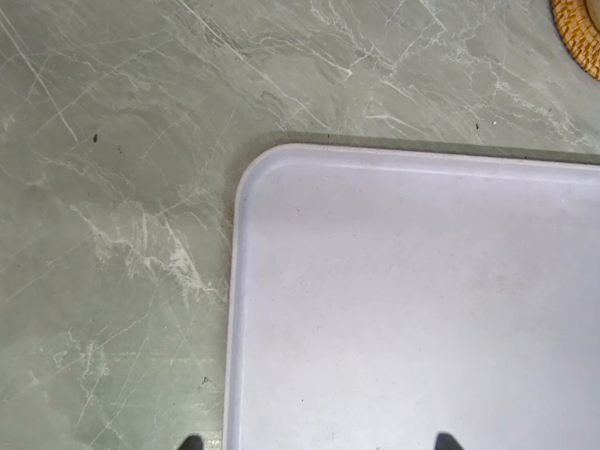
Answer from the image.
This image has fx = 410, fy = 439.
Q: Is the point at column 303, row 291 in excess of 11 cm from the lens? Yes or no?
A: yes
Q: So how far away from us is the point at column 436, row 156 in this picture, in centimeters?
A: 24.1 cm
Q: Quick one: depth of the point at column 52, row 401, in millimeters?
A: 240 mm
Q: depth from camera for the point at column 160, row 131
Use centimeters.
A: 25.0 cm
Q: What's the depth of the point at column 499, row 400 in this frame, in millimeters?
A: 248 mm
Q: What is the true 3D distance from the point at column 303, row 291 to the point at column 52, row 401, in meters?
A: 0.154 m
